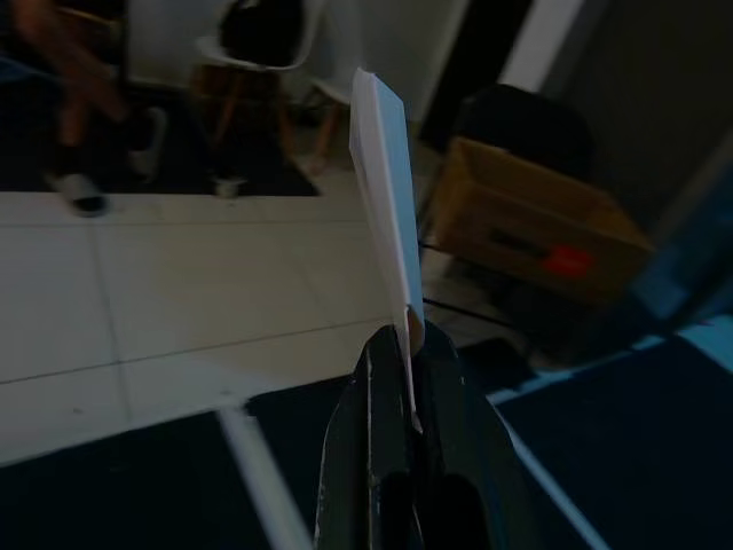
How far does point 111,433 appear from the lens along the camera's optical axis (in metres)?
0.889

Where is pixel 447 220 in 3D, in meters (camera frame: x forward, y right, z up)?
(1.003, 0.171, 0.104)

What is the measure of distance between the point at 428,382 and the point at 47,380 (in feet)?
3.587

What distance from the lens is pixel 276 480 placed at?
89.8cm

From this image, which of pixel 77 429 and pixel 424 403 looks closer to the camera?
pixel 424 403

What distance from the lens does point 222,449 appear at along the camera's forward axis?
923 mm

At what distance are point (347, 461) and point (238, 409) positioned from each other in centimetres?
101.3

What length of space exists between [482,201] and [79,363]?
2.981 feet

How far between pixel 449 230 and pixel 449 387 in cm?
94.0

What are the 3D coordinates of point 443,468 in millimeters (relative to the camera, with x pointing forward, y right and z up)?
(67, 11, -28)

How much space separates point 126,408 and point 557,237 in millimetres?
943

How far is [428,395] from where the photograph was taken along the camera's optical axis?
3.05 inches

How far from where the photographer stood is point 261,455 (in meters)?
0.932

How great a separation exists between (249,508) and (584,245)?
83.3 cm

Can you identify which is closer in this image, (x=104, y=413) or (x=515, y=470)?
(x=515, y=470)

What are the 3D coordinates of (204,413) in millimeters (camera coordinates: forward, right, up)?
(974, -341, -301)

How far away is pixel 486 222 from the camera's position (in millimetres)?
969

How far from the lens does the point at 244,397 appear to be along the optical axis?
1037mm

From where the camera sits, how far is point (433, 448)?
0.228 feet

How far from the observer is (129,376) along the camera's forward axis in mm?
993
